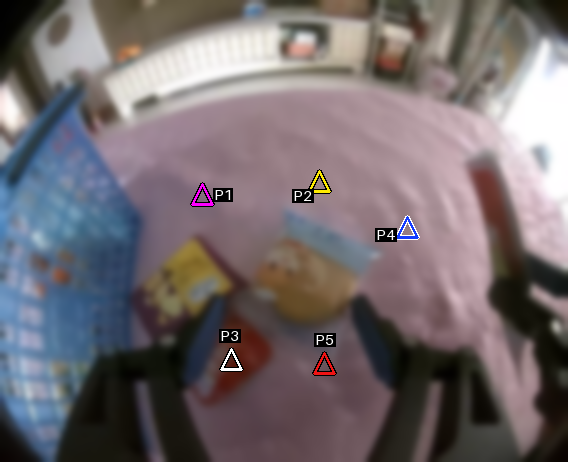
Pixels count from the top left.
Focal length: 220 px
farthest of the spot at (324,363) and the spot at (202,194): the spot at (202,194)
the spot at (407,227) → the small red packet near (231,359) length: 0.142 metres
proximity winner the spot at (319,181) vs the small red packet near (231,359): the small red packet near (231,359)
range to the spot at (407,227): 0.139 metres
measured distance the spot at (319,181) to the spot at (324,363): 0.123 metres
